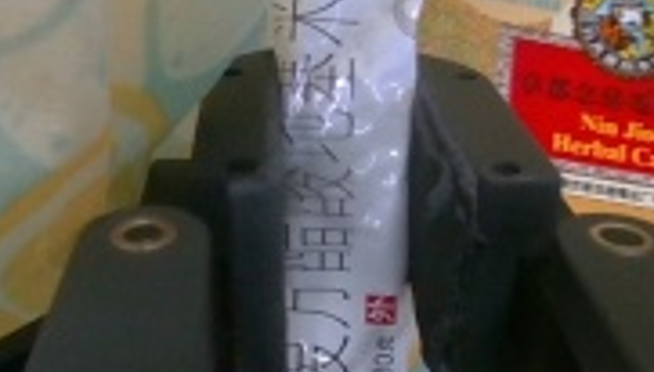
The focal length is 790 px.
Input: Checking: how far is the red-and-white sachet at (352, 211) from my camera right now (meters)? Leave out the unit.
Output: 0.089
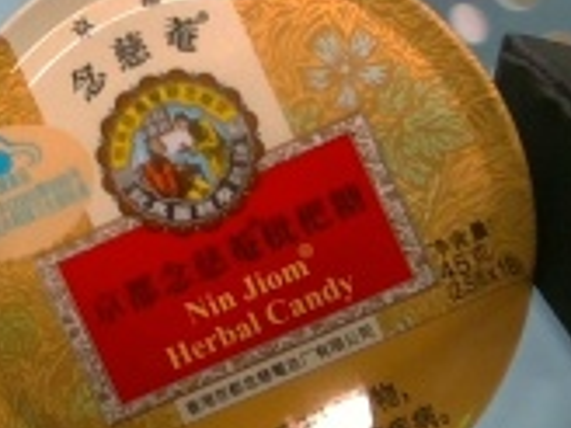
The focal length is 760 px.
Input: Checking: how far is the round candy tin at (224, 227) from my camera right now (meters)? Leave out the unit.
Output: 0.076
